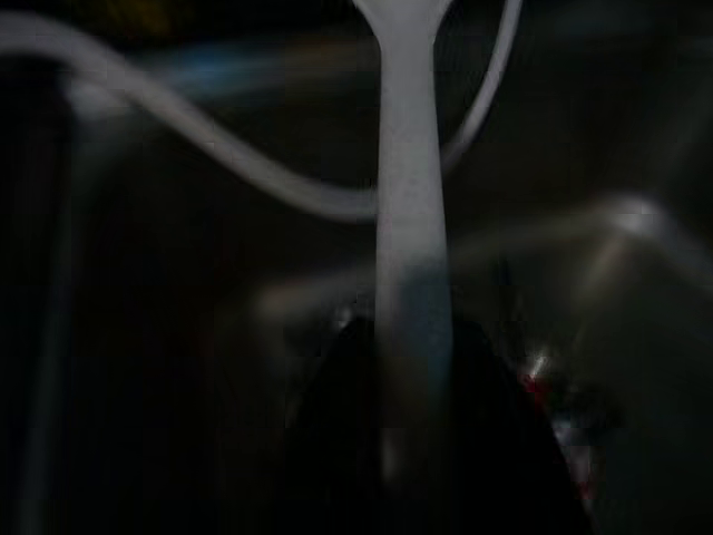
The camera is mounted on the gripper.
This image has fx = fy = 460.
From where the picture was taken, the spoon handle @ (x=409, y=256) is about 4 inches away.
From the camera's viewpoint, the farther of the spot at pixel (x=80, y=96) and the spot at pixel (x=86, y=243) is the spot at pixel (x=80, y=96).
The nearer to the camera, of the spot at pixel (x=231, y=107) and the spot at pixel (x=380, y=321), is the spot at pixel (x=380, y=321).
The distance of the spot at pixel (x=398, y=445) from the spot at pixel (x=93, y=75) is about 10 inches.
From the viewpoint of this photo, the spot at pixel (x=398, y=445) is 3 inches away.
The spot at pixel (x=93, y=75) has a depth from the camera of 10 inches.
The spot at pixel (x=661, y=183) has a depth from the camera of 17 inches.
